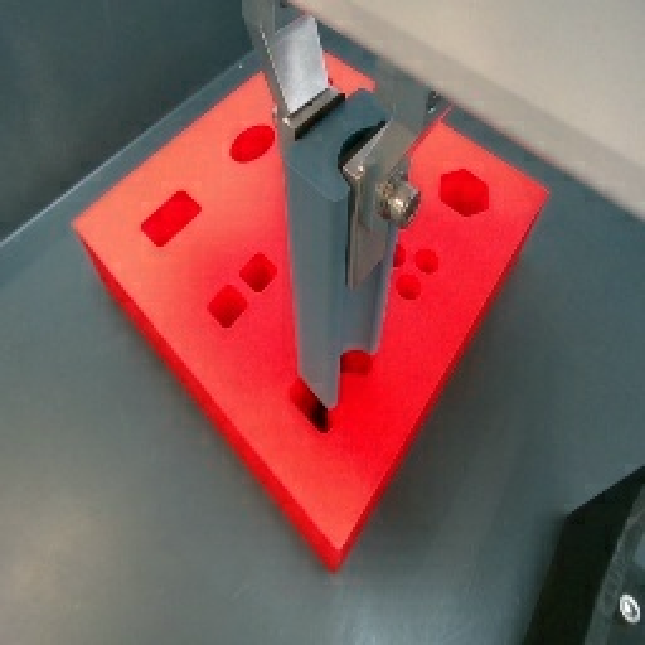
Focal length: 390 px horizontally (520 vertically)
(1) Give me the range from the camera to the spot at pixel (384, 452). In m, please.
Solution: around 0.188 m
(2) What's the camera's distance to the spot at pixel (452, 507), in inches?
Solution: around 8.8 in
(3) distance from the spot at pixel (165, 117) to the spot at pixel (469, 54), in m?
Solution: around 0.377 m
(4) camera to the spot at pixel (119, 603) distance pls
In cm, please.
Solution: around 20.3 cm
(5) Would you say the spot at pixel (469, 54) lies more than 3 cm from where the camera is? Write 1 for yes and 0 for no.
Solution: 1
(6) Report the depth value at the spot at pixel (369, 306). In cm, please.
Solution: around 17.1 cm
